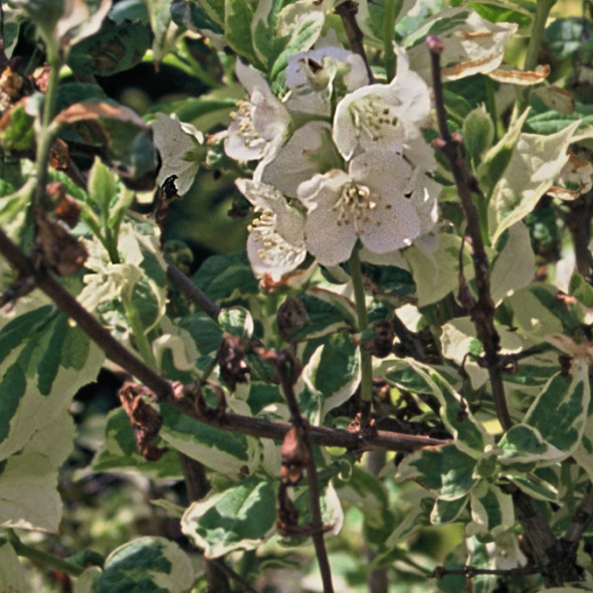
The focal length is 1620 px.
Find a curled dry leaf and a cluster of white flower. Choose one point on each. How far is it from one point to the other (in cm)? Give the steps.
Curled dry leaf: pixel (143, 420), depth ≈ 34.8 cm
Cluster of white flower: pixel (334, 162), depth ≈ 36.7 cm
Offset across the image ≈ 6.9 cm
Depth offset = 36.7 − 34.8 = 1.9 cm
Distance = √(offset across the image² + depth offset²) = √(6.9² + 1.9²) = 7.2 cm
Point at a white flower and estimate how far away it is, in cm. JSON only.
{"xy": [366, 207], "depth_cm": 36.2}
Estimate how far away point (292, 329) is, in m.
0.382
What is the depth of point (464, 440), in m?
0.389
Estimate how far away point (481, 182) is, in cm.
38.4
